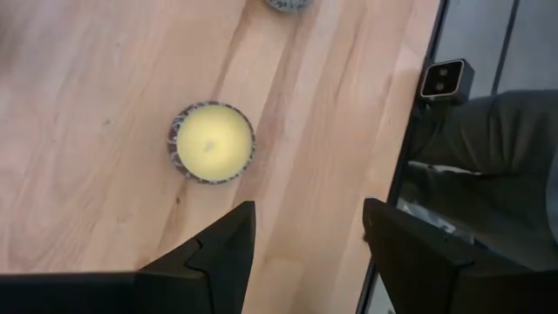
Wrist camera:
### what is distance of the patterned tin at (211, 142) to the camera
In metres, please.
Approximately 0.207 m.

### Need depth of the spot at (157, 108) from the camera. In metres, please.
Approximately 0.216 m.

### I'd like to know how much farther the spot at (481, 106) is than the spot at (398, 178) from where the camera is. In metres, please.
Approximately 0.153 m.

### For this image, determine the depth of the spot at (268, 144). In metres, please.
Approximately 0.262 m.

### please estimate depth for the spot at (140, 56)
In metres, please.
Approximately 0.209 m.

